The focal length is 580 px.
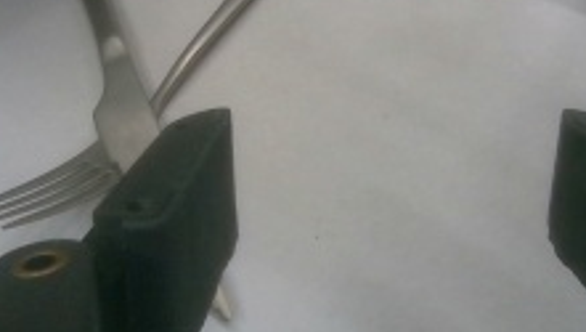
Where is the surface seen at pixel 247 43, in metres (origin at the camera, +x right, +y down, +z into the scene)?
(-0.018, -0.049, 0.228)

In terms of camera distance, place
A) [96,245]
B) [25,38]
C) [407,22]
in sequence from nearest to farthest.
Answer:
1. [96,245]
2. [407,22]
3. [25,38]

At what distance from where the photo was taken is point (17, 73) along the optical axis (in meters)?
0.249

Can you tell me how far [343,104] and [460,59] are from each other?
0.045 meters

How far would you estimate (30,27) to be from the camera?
262mm

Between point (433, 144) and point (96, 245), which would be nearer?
point (96, 245)

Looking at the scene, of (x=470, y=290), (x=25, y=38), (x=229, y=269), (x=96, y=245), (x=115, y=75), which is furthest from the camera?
(x=25, y=38)

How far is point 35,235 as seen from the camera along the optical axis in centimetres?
20.6

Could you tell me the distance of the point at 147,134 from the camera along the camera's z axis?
21.6 centimetres

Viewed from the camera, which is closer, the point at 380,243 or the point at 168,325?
the point at 168,325

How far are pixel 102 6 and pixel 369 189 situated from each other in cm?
15.4

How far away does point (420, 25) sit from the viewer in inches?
8.37

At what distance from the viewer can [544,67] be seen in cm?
19.1

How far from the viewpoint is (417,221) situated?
0.176 m

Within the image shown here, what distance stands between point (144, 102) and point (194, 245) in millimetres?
156

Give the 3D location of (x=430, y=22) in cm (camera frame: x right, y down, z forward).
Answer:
(5.3, -5.4, 21.2)

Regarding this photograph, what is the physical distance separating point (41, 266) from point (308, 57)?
16.1 centimetres

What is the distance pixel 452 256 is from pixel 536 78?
0.071 meters

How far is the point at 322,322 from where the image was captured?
168 millimetres

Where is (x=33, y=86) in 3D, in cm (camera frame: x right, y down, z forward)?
(-10.6, -3.3, 24.3)

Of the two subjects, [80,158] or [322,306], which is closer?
[322,306]

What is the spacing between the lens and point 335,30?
0.221m

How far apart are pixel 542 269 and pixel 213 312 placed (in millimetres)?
96
